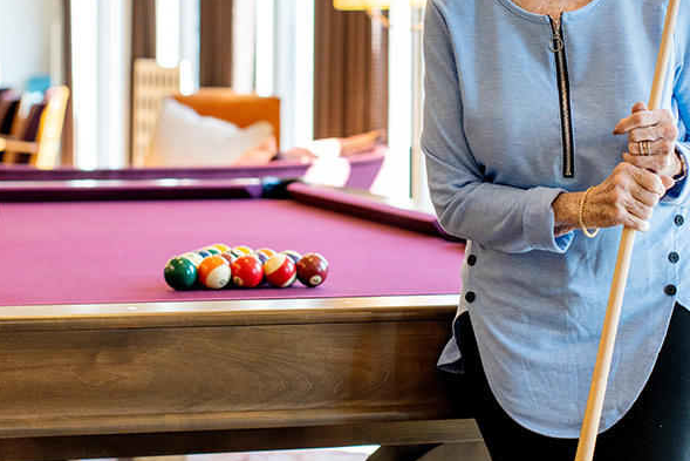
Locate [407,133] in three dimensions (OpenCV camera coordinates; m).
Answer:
(0.29, -0.46, 7.07)

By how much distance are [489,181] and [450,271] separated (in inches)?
26.8

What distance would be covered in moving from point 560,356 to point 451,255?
98cm

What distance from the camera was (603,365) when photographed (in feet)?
5.47

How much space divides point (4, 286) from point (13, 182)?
7.14ft

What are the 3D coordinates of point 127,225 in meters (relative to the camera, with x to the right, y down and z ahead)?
(-0.48, -0.01, 3.35)

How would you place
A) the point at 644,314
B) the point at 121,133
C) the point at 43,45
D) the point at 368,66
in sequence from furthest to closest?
the point at 43,45
the point at 121,133
the point at 368,66
the point at 644,314

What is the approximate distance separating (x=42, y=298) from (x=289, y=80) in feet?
20.8

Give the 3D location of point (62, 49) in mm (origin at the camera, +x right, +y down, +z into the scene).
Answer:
(-2527, -1616, 13525)

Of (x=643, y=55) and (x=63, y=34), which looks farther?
(x=63, y=34)

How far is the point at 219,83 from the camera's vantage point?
8733 millimetres

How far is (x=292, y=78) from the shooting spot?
845 cm

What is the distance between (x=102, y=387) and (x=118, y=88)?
34.4 ft

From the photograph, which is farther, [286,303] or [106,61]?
[106,61]

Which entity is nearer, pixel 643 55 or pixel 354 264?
pixel 643 55

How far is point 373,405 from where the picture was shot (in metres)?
2.09

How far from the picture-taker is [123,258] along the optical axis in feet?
9.01

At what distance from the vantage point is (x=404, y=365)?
210cm

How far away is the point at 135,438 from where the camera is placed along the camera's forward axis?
2099mm

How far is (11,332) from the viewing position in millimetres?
1941

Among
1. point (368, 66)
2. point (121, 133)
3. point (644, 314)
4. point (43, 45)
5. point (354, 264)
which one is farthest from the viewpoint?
point (43, 45)

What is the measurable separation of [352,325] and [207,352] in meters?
0.20

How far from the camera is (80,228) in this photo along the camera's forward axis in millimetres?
3294
